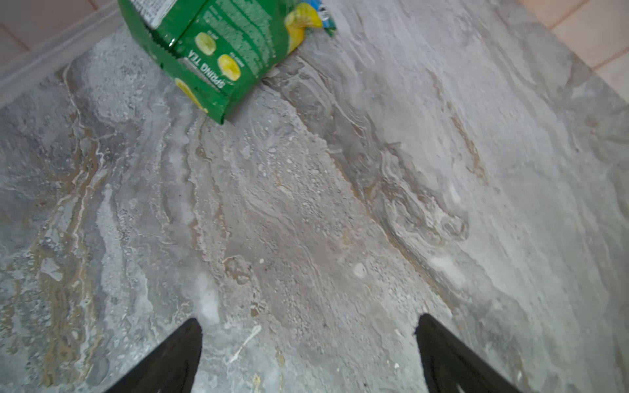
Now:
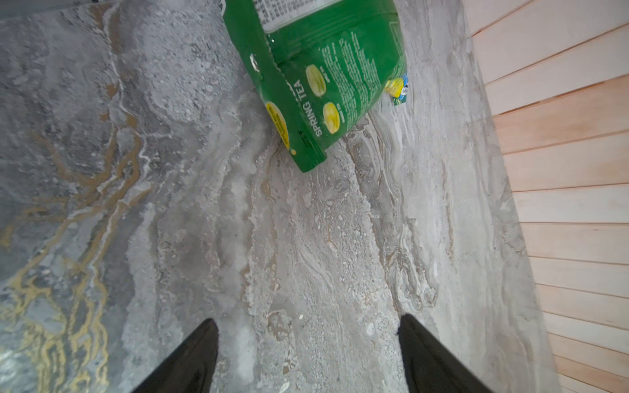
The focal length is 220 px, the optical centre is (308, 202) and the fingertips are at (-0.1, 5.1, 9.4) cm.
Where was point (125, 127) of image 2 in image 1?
[84, 137]
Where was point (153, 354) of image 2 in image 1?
[125, 296]
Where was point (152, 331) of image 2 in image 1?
[122, 278]
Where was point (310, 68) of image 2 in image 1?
[199, 36]
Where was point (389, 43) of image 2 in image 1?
out of view
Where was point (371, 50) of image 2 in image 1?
out of view
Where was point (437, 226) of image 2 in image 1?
[442, 143]
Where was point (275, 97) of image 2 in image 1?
[175, 73]
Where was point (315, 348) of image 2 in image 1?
[285, 291]
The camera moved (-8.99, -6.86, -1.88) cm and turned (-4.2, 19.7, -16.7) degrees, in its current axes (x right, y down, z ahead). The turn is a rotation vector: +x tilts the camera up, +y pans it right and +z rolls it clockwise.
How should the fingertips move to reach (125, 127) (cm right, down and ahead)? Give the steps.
Match in image 1: (84, 137)
Lens distortion: small
Without the rotation = (84, 137) rotated by (4.2, -19.7, 16.7) degrees = (-126, -53)
Shift in x = -126 − 125 = -251 px
Pixels from centre = -126 − 308 = -434 px
Depth = (focal length × move right − pixels from centre × move ahead) / shift = (220 × (-8.99) − (-434) × (-1.88)) / (-251) = (-1977.8 − 815.92) / (-251) = -2793.72 / (-251) = 11.1 cm
Right of the camera ≈ -9.2 cm
Down from the camera ≈ -3.6 cm
From the fingertips = (right, down, depth) − fingertips = (-9.2, -3.6, 11.1) − (-0.1, 5.1, 9.4) = (-9.1, -8.7, 1.7) cm
Is that point where the fingertips would close? no
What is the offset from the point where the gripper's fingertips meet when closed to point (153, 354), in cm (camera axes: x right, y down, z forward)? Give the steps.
Match in image 1: (125, 296)
Lens distortion: small
Without the rotation = (125, 296) rotated by (4.2, -19.7, 16.7) degrees = (-88, 223)
Shift in x = -88 − 153 = -241 px
Pixels from centre = -88 − 308 = -396 px
Depth = (focal length × move right − pixels from centre × move ahead) / shift = (220 × (-8.99) − (-396) × (-1.88)) / (-241) = (-1977.8 − 744.48) / (-241) = -2722.28 / (-241) = 11.3 cm
Right of the camera ≈ -8.0 cm
Down from the camera ≈ 7.3 cm
From the fingertips = (right, down, depth) − fingertips = (-8.0, 7.3, 11.3) − (-0.1, 5.1, 9.4) = (-7.9, 2.2, 1.9) cm
Is that point where the fingertips would close? no
